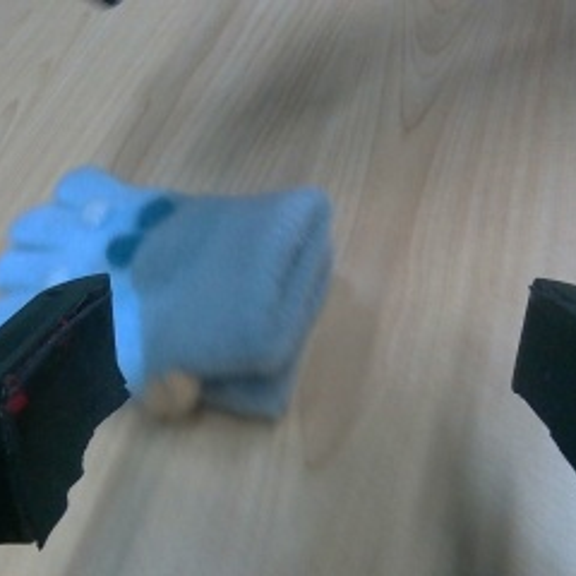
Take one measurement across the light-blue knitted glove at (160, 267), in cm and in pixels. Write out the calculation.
Actual size ≈ 6.7 cm
Edges: (137, 395), (174, 192)
Apparent size = √((174 - 137)² + (395 - 192)²) = 206 px
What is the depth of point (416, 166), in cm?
18.5
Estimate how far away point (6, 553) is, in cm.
14.5
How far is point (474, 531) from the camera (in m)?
0.120
